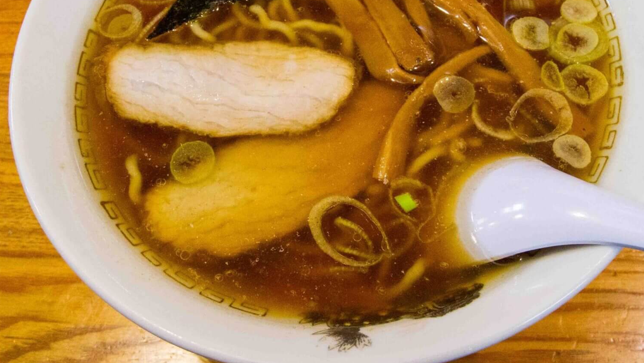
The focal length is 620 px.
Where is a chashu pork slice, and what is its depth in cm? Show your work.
Location: (273, 180)
Opposite edges: (159, 238), (403, 101)
Size in pixels = sqrt((403 - 159)^2 + (238 - 101)^2) = 280 px
Actual size: about 8.6 cm
Distance = focal length * actual size / size in pixels = 620 * 8.6 / 280 = 19.0 cm
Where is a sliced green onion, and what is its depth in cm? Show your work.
Location: (327, 246)
Opposite edges: (312, 207), (382, 258)
Size in pixels = sqrt((382 - 312)^2 + (258 - 207)^2) = 87 px
Actual size: about 2.5 cm
Distance = focal length * actual size / size in pixels = 620 * 2.5 / 87 = 17.8 cm
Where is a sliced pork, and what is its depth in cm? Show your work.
Location: (228, 87)
Opposite edges: (105, 83), (351, 89)
Size in pixels = sqrt((351 - 105)^2 + (89 - 83)^2) = 246 px
Actual size: about 8.2 cm
Distance = focal length * actual size / size in pixels = 620 * 8.2 / 246 = 20.7 cm
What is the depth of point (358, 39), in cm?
21.4
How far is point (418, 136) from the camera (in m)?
0.20
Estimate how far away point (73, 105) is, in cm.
19.7
